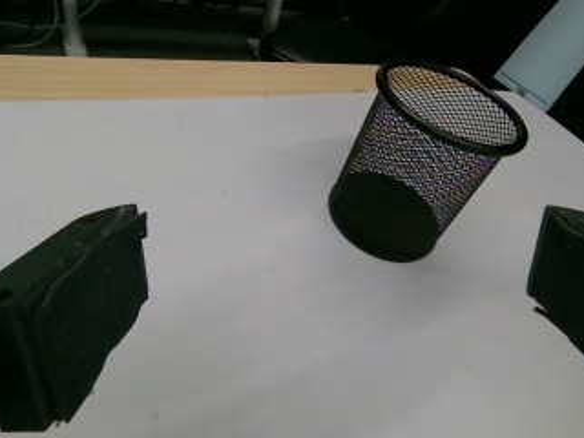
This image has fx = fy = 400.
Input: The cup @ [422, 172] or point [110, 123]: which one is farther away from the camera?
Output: That's point [110, 123].
